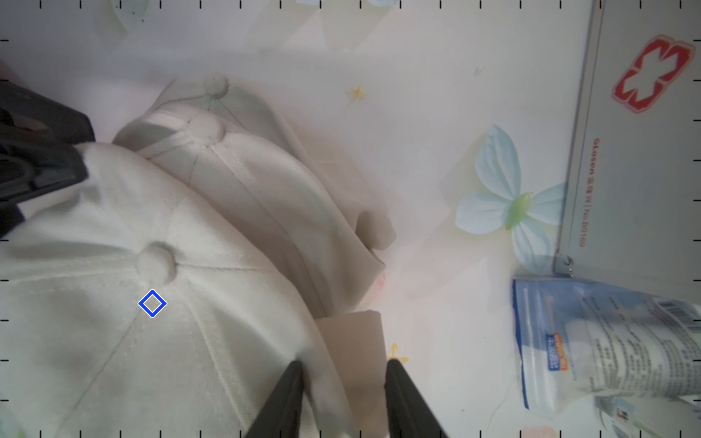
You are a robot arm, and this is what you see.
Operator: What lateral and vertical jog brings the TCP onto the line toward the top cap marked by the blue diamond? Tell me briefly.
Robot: Adjust 7.5 cm to the left and 2.1 cm up.
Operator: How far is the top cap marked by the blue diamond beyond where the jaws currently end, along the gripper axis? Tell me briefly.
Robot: 1.0 cm forward.
